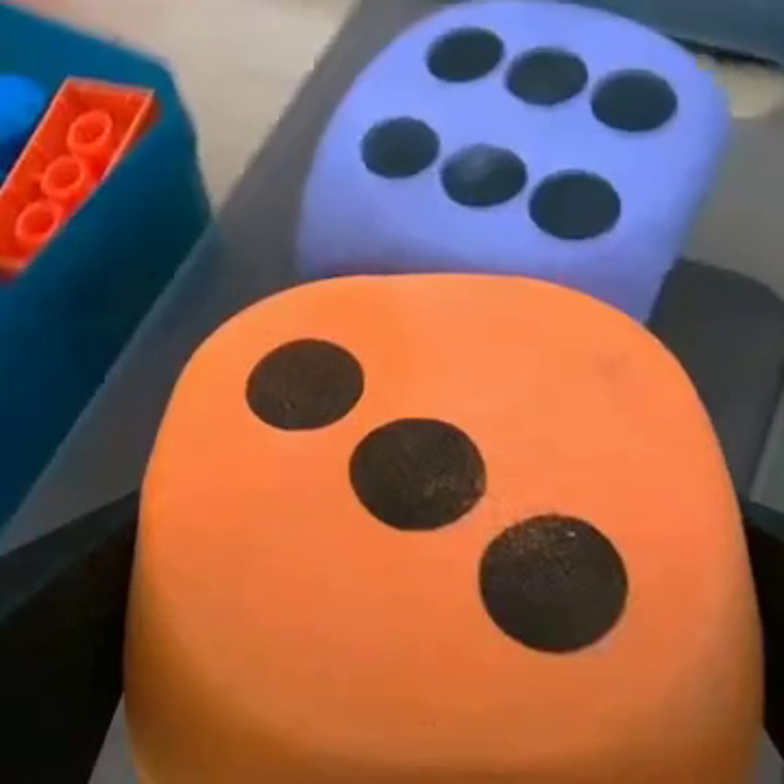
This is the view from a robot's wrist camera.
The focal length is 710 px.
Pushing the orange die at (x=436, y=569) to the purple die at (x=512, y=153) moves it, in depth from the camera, farther
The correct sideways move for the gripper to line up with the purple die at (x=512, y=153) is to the right.
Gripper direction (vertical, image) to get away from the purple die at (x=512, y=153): down.
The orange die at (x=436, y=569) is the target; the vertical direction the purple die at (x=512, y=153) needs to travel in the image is down.
